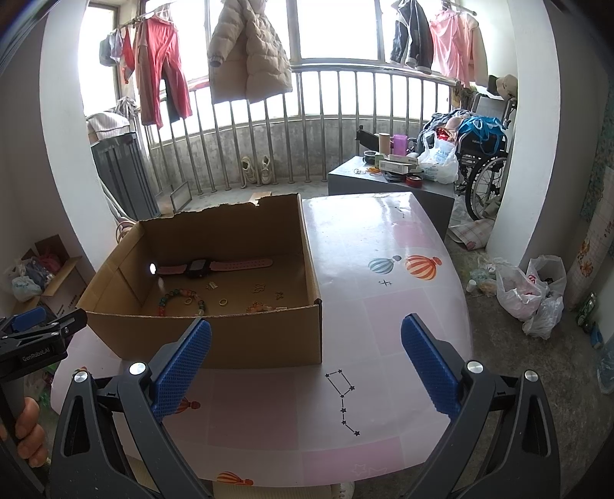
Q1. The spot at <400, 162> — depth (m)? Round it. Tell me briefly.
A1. Measured from the camera, the spot at <400, 162> is 0.90 m away.

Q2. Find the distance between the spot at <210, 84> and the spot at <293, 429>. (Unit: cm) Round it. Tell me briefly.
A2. Measured point to point, the spot at <210, 84> and the spot at <293, 429> are 156 cm apart.

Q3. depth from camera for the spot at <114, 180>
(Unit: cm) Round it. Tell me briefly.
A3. In this image, the depth of the spot at <114, 180> is roughly 99 cm.

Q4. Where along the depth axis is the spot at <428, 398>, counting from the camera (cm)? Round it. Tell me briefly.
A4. In camera coordinates, the spot at <428, 398> has a depth of 20 cm.

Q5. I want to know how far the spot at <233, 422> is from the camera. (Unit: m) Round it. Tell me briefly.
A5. The spot at <233, 422> is at a depth of 0.20 m.

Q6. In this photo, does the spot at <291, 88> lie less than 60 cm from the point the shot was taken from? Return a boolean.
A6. false

